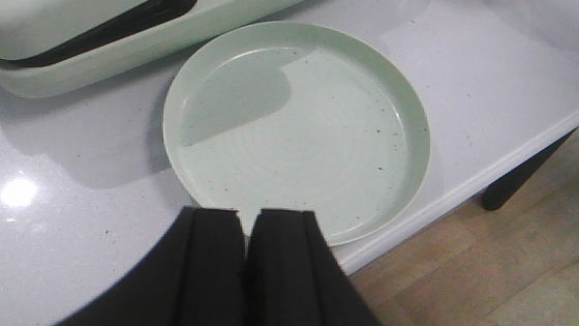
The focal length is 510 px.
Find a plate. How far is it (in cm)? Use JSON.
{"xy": [293, 116], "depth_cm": 37.0}
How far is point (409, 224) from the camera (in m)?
0.334
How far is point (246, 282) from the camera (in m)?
0.092
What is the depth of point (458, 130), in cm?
37.8
